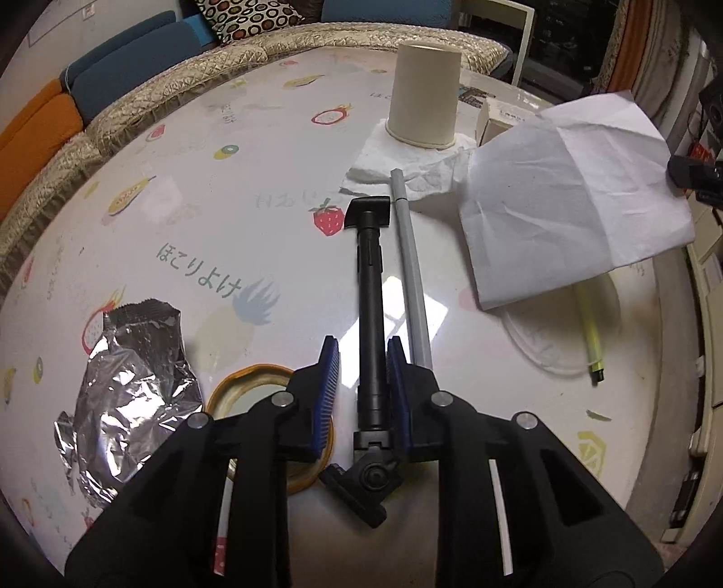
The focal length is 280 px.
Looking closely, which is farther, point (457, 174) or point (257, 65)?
point (257, 65)

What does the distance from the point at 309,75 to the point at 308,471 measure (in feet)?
1.573

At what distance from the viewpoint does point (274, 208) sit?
0.594ft

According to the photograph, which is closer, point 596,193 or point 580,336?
point 596,193

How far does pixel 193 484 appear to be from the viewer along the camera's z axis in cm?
4.2

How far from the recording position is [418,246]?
0.163 metres

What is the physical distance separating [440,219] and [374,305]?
0.080 m

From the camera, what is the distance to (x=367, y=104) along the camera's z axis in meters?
0.272

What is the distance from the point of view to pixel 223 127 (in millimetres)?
259

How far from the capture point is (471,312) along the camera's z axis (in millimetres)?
141

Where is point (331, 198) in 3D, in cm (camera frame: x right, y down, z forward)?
(-2.2, -5.8, 18.5)

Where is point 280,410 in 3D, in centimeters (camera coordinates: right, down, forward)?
(-2.4, 3.7, 7.3)

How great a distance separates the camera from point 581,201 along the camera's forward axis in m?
0.105

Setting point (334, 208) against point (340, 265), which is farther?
point (334, 208)

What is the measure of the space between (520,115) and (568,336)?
0.197m

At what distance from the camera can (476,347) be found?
131 mm

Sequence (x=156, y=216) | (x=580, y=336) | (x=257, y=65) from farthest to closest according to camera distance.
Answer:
(x=257, y=65) → (x=156, y=216) → (x=580, y=336)

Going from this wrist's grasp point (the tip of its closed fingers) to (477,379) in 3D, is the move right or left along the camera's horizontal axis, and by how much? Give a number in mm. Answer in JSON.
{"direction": "right", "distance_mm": 56}

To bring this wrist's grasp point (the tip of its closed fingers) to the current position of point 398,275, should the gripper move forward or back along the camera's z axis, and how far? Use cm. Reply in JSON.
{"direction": "forward", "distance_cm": 2.2}

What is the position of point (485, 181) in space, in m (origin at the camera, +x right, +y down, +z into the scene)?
(0.071, -0.059, 0.145)

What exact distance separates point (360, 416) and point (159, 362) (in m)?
0.104

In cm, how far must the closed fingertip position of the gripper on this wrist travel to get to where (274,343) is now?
4.4

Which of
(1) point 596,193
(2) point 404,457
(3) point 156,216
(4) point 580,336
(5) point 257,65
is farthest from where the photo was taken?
(5) point 257,65

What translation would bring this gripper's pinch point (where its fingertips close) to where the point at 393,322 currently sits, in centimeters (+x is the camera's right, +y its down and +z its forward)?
(1.5, -1.5, 0.8)

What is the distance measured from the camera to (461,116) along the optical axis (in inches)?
10.39

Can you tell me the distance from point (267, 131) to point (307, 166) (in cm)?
8.8

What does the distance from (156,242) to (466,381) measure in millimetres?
227
